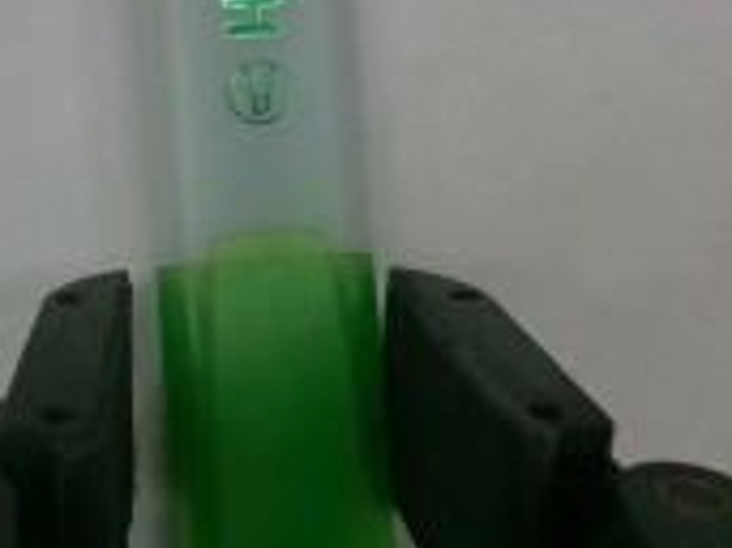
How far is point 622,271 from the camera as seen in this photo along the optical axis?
123mm

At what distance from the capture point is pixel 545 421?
7.2 centimetres

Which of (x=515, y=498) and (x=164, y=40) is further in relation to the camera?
(x=164, y=40)

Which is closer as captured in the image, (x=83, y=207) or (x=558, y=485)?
(x=558, y=485)

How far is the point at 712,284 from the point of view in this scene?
125mm

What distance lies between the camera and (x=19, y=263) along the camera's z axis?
0.356 feet

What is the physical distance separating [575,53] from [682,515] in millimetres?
72

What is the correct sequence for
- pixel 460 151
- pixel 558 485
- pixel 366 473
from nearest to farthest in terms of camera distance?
pixel 558 485
pixel 366 473
pixel 460 151

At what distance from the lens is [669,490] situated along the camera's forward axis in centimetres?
7.1

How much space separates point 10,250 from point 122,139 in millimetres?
20

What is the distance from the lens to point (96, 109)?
0.11 meters

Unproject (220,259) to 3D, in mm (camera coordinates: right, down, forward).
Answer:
(-14, -1, 88)

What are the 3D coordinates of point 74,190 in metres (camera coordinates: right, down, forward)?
(-0.036, -0.010, 0.111)

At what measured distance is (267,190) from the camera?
0.304 feet

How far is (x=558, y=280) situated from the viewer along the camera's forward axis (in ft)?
0.40

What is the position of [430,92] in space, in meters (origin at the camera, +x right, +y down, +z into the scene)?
(0.008, -0.023, 0.121)

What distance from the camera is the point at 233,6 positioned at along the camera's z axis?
0.310ft

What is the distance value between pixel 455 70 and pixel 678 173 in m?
0.03

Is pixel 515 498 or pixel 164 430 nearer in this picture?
pixel 515 498

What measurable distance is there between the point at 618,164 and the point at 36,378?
81 millimetres

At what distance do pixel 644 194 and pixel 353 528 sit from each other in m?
0.06

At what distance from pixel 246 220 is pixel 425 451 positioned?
0.03 m

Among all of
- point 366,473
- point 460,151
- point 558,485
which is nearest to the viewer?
point 558,485
